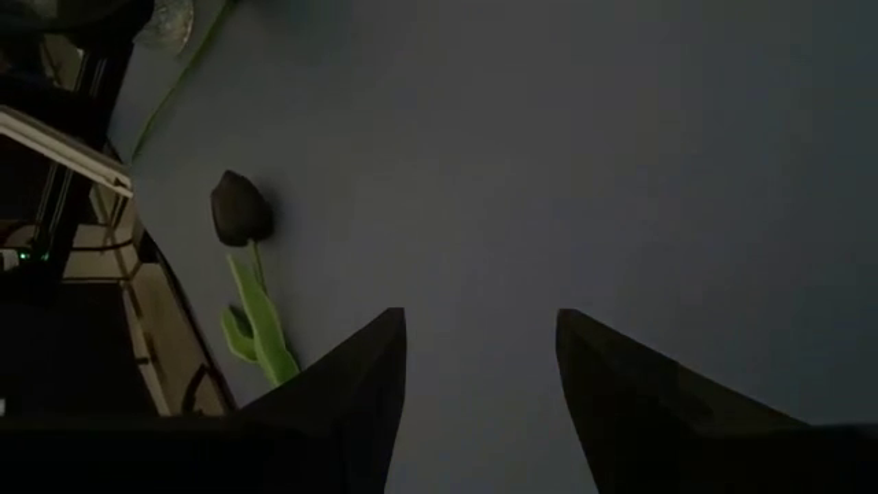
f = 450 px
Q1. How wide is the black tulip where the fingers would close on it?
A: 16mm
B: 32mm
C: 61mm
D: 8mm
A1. B: 32mm

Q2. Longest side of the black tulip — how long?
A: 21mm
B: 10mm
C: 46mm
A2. C: 46mm

